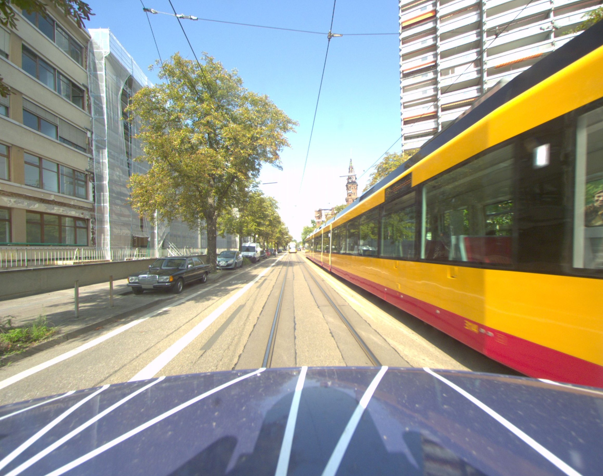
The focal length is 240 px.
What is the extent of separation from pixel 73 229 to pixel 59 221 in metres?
3.40

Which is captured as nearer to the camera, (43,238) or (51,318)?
(51,318)

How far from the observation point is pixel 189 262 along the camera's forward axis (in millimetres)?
10892

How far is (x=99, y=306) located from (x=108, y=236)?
21.5m

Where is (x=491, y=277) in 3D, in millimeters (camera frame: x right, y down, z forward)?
(2859, 604, 3490)

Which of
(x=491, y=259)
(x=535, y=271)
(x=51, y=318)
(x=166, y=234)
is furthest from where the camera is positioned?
(x=166, y=234)

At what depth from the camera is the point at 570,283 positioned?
181 cm

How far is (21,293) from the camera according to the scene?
821cm

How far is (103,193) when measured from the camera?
72.4 ft

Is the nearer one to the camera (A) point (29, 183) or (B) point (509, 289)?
(B) point (509, 289)

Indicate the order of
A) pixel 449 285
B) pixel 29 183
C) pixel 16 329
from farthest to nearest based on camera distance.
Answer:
pixel 29 183, pixel 16 329, pixel 449 285

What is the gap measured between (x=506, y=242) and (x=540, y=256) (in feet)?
11.9

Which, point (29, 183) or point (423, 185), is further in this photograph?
point (29, 183)

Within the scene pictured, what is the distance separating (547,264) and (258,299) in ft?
23.4

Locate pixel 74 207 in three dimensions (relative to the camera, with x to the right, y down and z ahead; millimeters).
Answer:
(-19254, -2515, 20541)

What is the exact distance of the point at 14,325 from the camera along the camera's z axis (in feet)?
18.3

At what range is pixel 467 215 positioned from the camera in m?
6.13

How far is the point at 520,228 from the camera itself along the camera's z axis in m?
4.63

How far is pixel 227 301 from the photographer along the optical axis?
7869 millimetres

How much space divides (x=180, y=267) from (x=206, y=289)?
2.05m

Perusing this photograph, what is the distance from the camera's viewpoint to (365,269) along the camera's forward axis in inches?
258

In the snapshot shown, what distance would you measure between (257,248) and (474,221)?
88.7 ft

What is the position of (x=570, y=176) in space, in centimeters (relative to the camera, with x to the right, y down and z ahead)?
(416, -94, 364)
